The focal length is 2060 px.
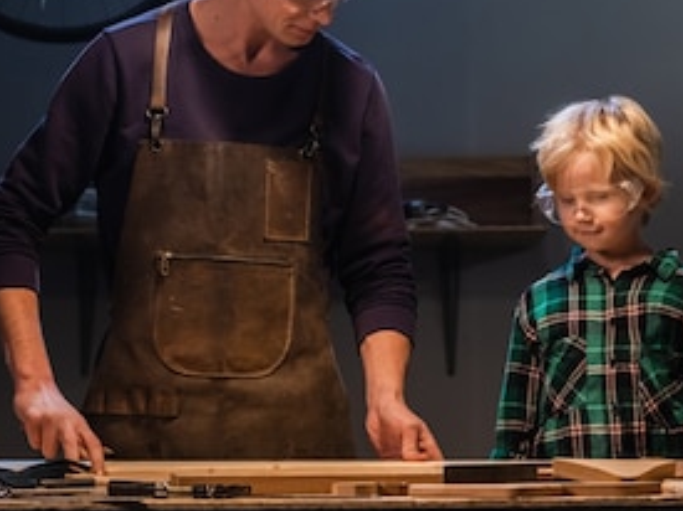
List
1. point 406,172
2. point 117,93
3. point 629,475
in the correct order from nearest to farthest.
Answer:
point 629,475 < point 117,93 < point 406,172

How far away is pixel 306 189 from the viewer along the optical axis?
3.28 meters

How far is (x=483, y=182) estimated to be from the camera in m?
5.46

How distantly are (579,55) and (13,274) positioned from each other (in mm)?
2785

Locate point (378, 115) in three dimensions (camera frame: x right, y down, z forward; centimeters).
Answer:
(6, -23, 339)

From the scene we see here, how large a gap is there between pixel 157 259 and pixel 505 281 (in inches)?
96.8

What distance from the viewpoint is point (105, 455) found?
3073 mm

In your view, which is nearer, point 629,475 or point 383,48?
point 629,475

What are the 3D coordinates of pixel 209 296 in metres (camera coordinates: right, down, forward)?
(-0.20, 0.06, 3.20)

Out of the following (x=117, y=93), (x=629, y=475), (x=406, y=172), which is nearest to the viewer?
(x=629, y=475)

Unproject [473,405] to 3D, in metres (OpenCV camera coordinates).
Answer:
(0.35, 0.40, 5.53)

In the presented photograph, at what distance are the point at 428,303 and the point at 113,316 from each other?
93.5 inches

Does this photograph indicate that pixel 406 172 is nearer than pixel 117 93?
No

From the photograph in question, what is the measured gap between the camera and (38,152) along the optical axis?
10.5 ft

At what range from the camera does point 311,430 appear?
322 centimetres

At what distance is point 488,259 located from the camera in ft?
18.2

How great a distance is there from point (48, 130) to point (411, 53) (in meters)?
2.51

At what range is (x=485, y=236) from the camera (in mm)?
5336

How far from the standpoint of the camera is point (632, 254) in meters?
3.63

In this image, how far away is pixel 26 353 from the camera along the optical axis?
306 centimetres

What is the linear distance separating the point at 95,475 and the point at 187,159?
0.68m

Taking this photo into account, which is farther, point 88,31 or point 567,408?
point 88,31

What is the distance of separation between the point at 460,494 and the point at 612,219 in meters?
1.23
